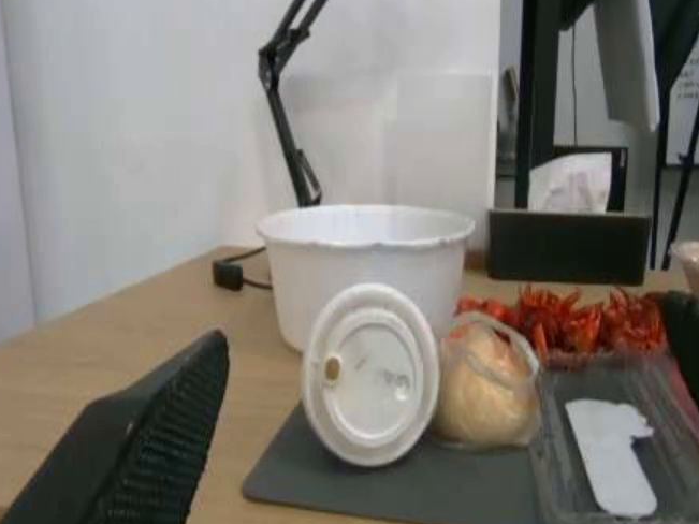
What's the camera's distance to pixel <339, 100>? In cm, please. Just the number.
89.3
How far does pixel <463, 435> lie from the point of view of this shot? In cm, please. Just the number.
34.2
Which is at less depth: pixel <680, 147> or pixel <101, 47>?
pixel <101, 47>
Please tell me the depth of pixel <321, 377> as seen from the camera. In cm, please. Just the number.
32.3
